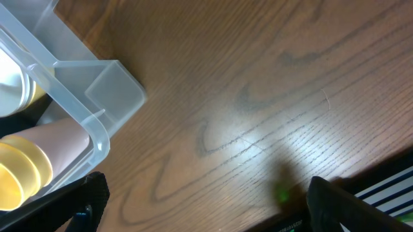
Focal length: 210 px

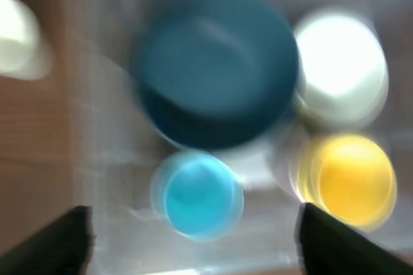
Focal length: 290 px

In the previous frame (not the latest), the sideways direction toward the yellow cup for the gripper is left.
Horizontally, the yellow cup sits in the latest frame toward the right.
